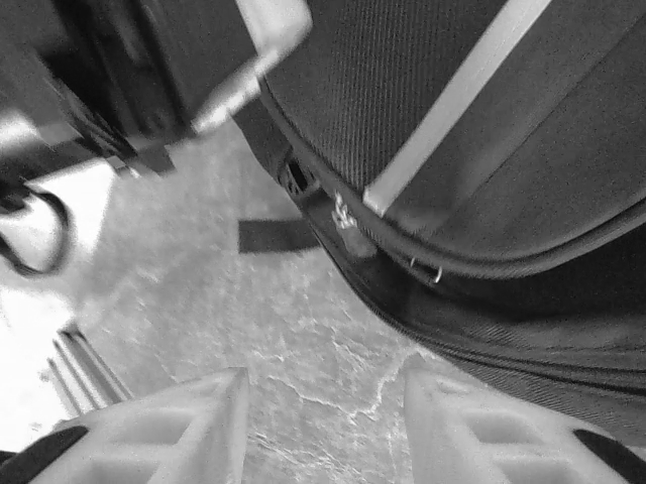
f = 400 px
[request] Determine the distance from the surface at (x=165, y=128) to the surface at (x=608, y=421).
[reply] Just about 193 mm.
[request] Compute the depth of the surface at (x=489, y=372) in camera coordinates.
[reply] The depth is 165 mm.
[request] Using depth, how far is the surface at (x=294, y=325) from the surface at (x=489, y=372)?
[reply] approx 142 mm
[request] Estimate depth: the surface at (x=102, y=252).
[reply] It's 541 mm away.
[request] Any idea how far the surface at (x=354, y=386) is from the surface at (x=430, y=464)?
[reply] It comes to 166 mm.
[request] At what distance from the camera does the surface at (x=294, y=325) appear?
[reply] 274 mm, roughly.
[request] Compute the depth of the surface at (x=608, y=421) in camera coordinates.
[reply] I'd estimate 144 mm.
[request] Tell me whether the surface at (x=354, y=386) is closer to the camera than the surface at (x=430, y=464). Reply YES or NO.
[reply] NO.
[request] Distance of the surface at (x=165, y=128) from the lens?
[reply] Depth: 139 mm.
